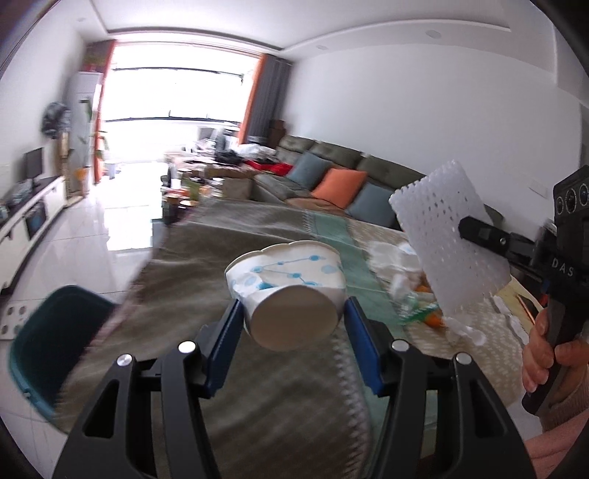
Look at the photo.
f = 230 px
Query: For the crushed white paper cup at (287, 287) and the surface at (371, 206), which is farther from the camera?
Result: the surface at (371, 206)
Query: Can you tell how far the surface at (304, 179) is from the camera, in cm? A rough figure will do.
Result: 228 cm
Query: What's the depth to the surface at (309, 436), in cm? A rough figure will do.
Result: 12 cm
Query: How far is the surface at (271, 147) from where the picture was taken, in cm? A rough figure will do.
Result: 338 cm
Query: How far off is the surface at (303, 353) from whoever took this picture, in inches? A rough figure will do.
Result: 7 in
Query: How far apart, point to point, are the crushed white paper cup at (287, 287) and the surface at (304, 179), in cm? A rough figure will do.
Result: 228 cm
